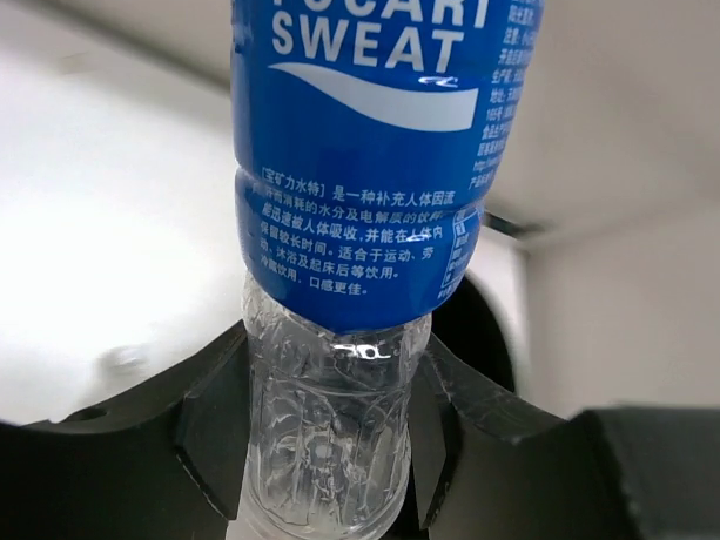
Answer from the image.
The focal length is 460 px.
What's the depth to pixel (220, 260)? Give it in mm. 572 millimeters
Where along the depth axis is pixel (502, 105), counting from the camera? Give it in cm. 7.6 centimeters
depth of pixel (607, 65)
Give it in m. 0.554 meters
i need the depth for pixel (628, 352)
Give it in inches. 32.4 inches
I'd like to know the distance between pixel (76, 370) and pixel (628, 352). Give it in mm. 849 millimeters
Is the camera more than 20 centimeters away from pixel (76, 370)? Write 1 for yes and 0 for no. 1
